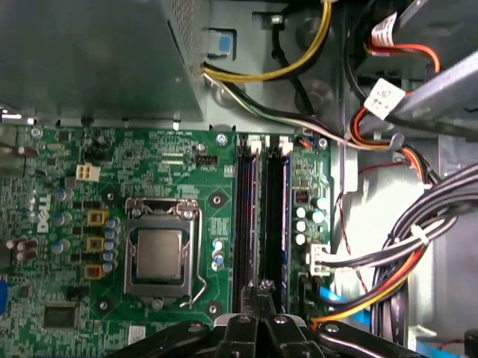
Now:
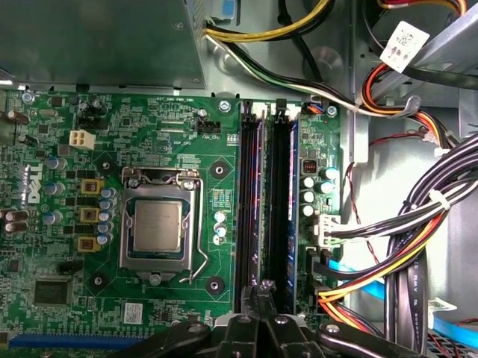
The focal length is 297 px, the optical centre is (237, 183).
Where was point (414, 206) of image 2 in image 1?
[397, 239]
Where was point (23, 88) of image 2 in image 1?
[32, 122]
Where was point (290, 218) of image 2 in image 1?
[283, 248]
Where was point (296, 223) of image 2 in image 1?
[288, 252]
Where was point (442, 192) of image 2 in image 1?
[423, 227]
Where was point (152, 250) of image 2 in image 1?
[154, 277]
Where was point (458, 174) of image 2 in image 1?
[438, 210]
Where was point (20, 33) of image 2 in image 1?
[32, 83]
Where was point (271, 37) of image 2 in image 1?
[266, 79]
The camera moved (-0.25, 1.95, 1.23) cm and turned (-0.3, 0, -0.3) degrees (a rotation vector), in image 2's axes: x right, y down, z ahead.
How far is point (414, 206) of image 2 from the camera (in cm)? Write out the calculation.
Same point in image 1: (397, 239)
Lens distortion: small
With the camera's turn undone = (397, 239) rotated by (0.3, 0, 0.3) degrees = (397, 238)
Disparity in y = 238 - 206 = 32 px
Pixels from centre = 238 - 183 = 55 px
Depth = (focal length * move down - pixels from centre * move ahead) / disparity = (297 * 1.95 - 55 * 1.23) / 32 = (579.15 - 67.65) / 32 = 511.5 / 32 = 16.0 cm
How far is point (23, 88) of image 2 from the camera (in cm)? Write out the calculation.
Same point in image 1: (32, 122)
Lens distortion: small
With the camera's turn undone = (32, 122) rotated by (0.3, 0, 0.3) degrees = (32, 119)
Disparity in y = 119 - 88 = 31 px
Pixels from centre = 119 - 183 = -64 px
Depth = (focal length * move down - pixels from centre * move ahead) / disparity = (297 * 1.95 - (-64) * 1.23) / 31 = (579.15 - (-78.72)) / 31 = 657.87 / 31 = 21.2 cm
